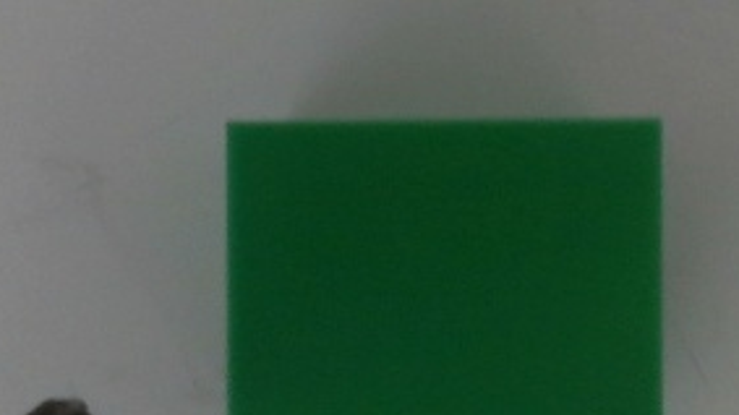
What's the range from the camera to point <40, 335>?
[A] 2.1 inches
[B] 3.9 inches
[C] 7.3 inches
[C]
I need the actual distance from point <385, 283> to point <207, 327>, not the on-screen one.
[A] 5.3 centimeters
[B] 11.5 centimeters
[A]
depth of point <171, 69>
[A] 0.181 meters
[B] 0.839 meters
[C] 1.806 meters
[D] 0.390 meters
[A]
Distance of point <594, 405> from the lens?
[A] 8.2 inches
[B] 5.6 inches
[B]
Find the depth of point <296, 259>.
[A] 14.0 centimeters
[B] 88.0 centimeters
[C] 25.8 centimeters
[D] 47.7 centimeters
[A]
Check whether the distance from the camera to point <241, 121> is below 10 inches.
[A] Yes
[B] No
[A]
